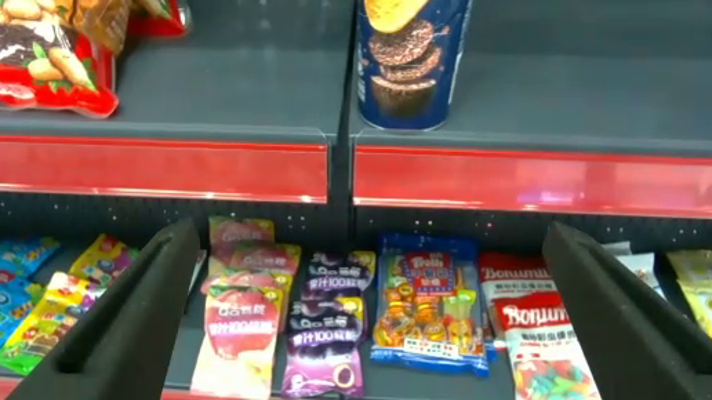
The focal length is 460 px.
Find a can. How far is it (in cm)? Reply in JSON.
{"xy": [413, 29], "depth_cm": 26.1}
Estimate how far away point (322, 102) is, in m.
0.342
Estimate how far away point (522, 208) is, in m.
0.309
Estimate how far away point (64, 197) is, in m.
0.780
